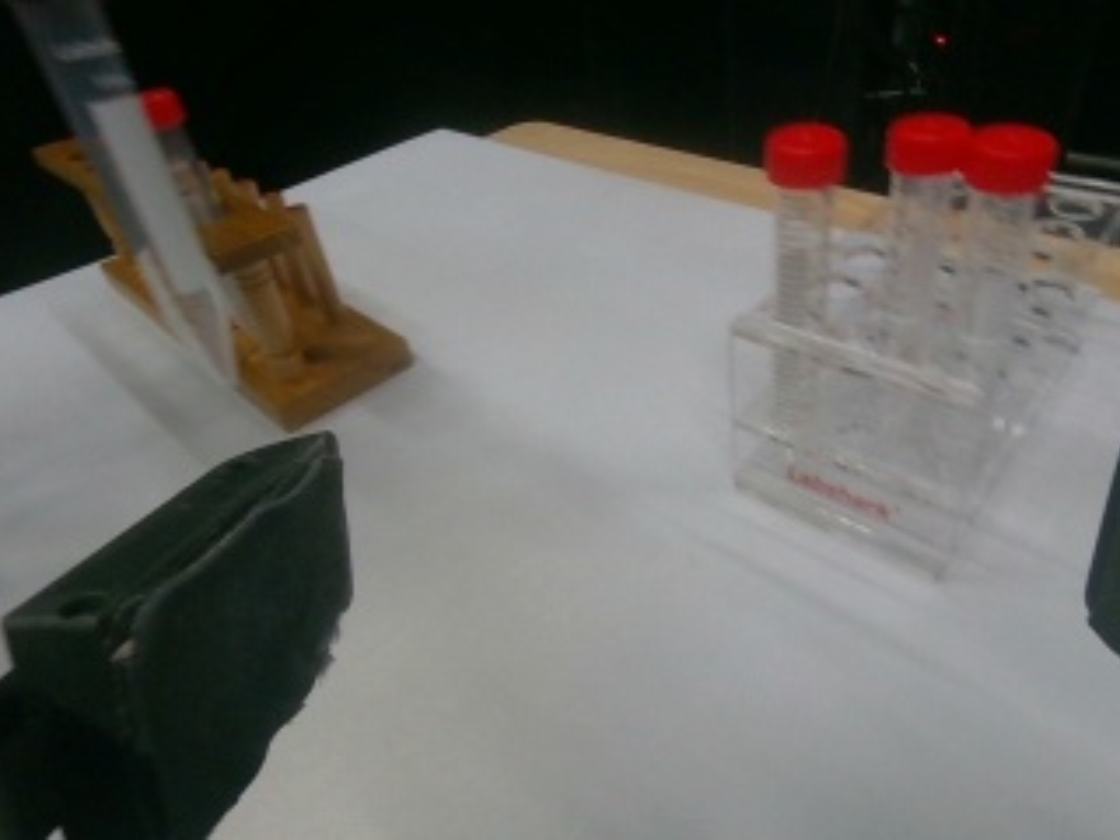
distance camera to the red cap at pixel <803, 145> ... 8 inches
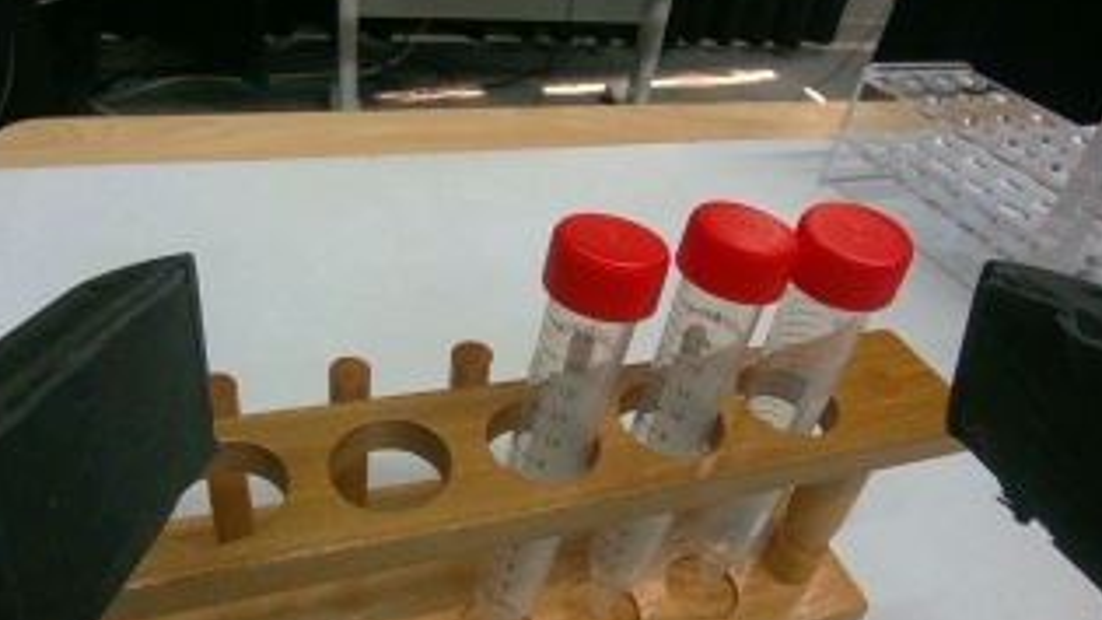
distance camera to the red cap at pixel <606, 253> ... 5 inches
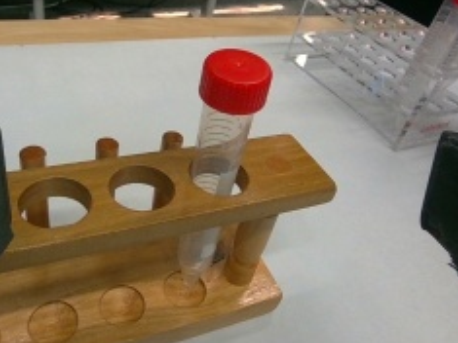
distance camera to the red cap at pixel <236, 75> ... 5 inches
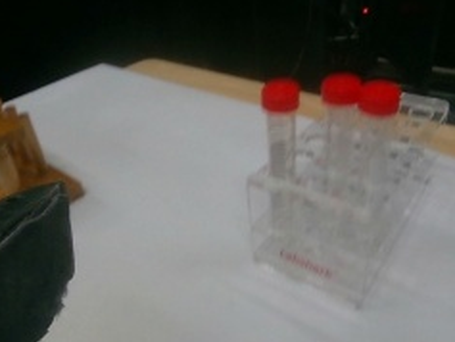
distance camera to the red cap at pixel <281, 89> ... 9 inches
